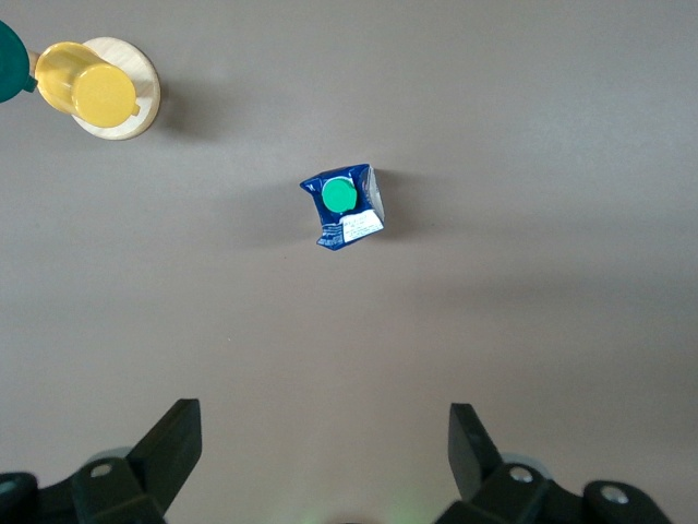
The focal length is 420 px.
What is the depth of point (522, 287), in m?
0.606
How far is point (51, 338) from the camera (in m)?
0.654
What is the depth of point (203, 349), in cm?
64.6
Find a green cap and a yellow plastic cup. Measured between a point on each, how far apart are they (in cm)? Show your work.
Green cap: pixel (340, 193), depth ≈ 38.7 cm
Yellow plastic cup: pixel (81, 84), depth ≈ 41.7 cm
Gap in the image plane ≈ 28.4 cm
Depth gap = 41.7 − 38.7 = 3.0 cm
Distance = √(gap in the image plane² + depth gap²) = √(28.4² + 3.0²) = 28.6 cm
